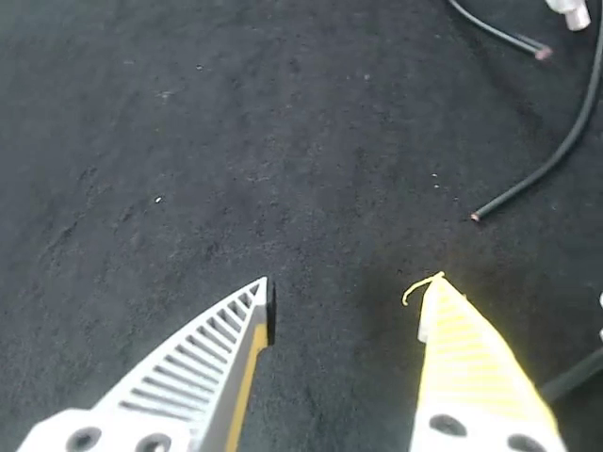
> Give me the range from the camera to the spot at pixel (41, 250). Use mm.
Its depth is about 196 mm.
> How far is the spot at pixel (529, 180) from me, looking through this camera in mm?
Around 152 mm.
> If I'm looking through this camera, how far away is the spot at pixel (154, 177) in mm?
190 mm or so.
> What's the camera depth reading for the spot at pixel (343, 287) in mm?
It's about 161 mm away.
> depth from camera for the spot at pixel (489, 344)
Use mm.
I'd say 96 mm.
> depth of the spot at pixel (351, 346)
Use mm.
About 156 mm.
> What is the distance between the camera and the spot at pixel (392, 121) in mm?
Roughly 170 mm.
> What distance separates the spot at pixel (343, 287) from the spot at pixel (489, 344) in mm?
Straight line: 70 mm.
